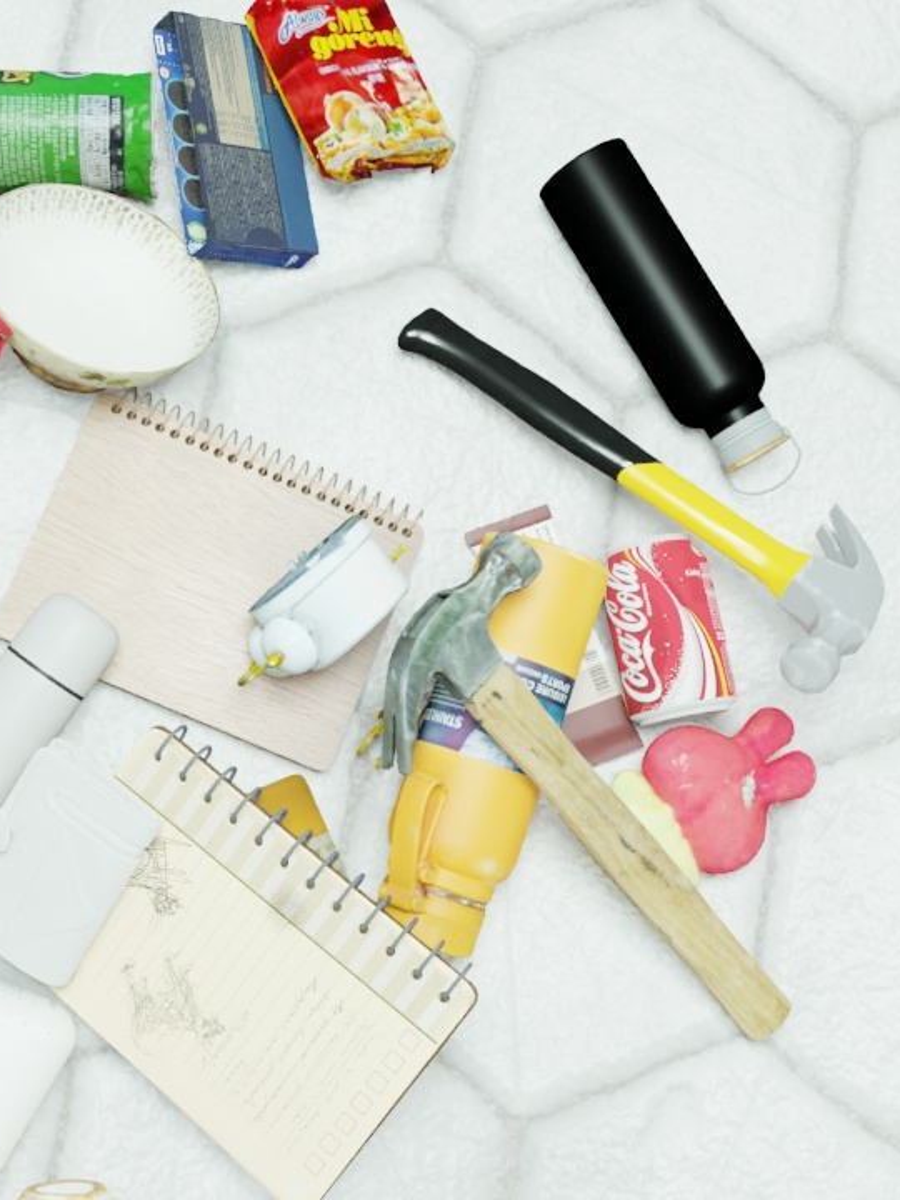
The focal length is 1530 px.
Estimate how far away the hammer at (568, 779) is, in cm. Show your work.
Edges: (488, 542), (760, 1039)
Physical span parallel to the image plane ~ 30.9 cm
Span in the image = sqrt((760 - 488)**2 + (1039 - 542)**2) = 567 px
Depth = focal length * physical span / span in the image = 1530 * 30.9 / 567 = 83.4 cm
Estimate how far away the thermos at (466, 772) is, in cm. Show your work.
Edges: (549, 541), (420, 938)
Physical span parallel to the image plane ~ 23.5 cm
Span in the image = sqrt((549 - 420)**2 + (938 - 541)**2) = 417 px
Depth = focal length * physical span / span in the image = 1530 * 23.5 / 417 = 86.2 cm
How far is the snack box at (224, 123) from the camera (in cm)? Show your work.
Edges: (213, 17), (255, 264)
Physical span parallel to the image plane ~ 15.1 cm
Span in the image = sqrt((255 - 213)**2 + (264 - 17)**2) = 251 px
Depth = focal length * physical span / span in the image = 1530 * 15.1 / 251 = 92.0 cm
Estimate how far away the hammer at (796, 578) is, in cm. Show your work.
Edges: (426, 309), (839, 667)
Physical span parallel to the image plane ~ 31.8 cm
Span in the image = sqrt((839 - 426)**2 + (667 - 309)**2) = 547 px
Depth = focal length * physical span / span in the image = 1530 * 31.8 / 547 = 88.9 cm
